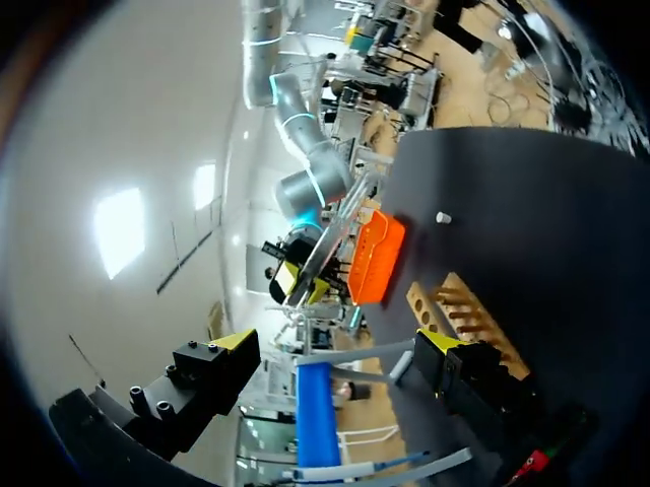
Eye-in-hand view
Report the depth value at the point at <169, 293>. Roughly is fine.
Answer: approximately 2.1 meters
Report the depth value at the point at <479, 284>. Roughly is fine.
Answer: approximately 0.3 meters
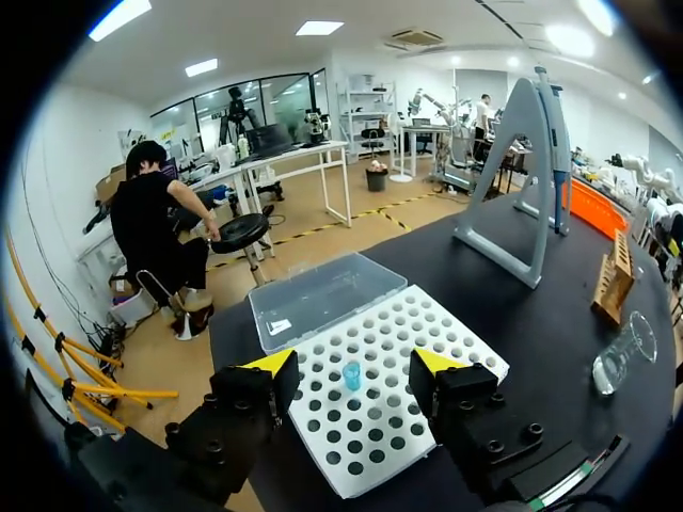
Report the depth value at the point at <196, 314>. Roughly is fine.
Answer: approximately 1.2 meters
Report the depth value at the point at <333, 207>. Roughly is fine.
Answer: approximately 2.3 meters
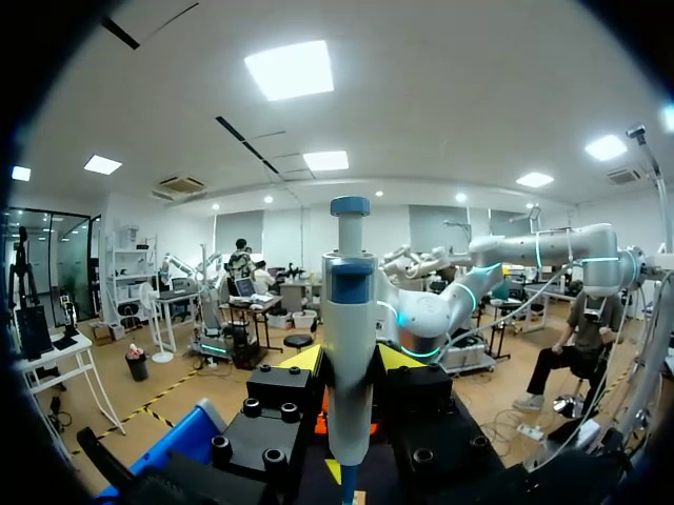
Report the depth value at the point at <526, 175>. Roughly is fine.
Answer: approximately 2.7 meters
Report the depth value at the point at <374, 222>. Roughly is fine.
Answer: approximately 5.2 meters
